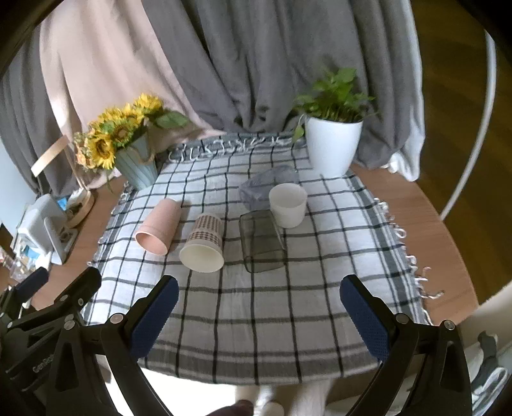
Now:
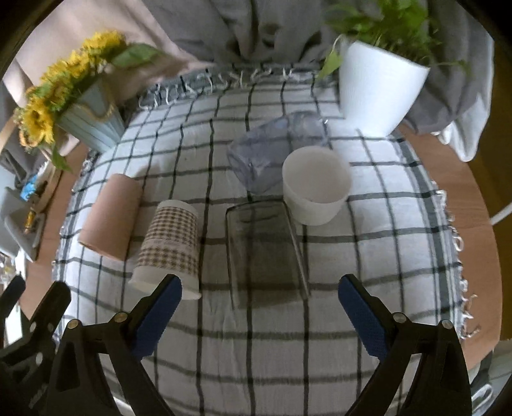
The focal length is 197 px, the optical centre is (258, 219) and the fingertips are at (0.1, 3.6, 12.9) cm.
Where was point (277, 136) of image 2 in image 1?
[268, 182]
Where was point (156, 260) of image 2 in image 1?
[200, 240]
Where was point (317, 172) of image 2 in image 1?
[287, 195]
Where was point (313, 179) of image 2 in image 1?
[285, 198]
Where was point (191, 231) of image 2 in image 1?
[219, 230]
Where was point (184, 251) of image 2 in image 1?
[216, 238]
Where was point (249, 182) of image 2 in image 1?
[251, 205]
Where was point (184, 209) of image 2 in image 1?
[215, 217]
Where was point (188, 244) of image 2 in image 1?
[218, 236]
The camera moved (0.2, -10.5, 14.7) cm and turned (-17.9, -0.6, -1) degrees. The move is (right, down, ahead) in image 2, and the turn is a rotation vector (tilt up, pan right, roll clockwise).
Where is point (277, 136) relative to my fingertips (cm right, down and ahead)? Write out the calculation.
Match in image 1: (268, 182)
Lens distortion: too large to triangulate
Depth ≈ 19.4 cm
Right of the camera ≈ 2.0 cm
Down from the camera ≈ -8.7 cm
Offset = (right, down, depth) − fingertips = (2.0, -8.7, 19.4) − (0.1, 3.6, 12.9) = (1.9, -12.3, 6.5) cm
If I closed now, would that point be between the fingertips? no
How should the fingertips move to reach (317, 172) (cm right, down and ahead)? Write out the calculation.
Match in image 1: (287, 195)
Lens distortion: small
With the camera's turn undone = (287, 195) rotated by (17.9, 0.6, 1) degrees = (293, 128)
Disparity in y = 128 − 172 = -44 px
Pixels from centre = 128 − 219 = -91 px
Depth = (focal length × move down − pixels from centre × move ahead) ÷ disparity = (197 × (-10.5) − (-91) × 14.7) ÷ (-44) = (-2068.5 − (-1337.7)) ÷ (-44) = -730.8 ÷ (-44) = 16.6 cm
Right of the camera ≈ 5.2 cm
Down from the camera ≈ -4.1 cm
Offset = (right, down, depth) − fingertips = (5.2, -4.1, 16.6) − (0.1, 3.6, 12.9) = (5.1, -7.7, 3.7) cm
If I closed now, would that point be between the fingertips? no
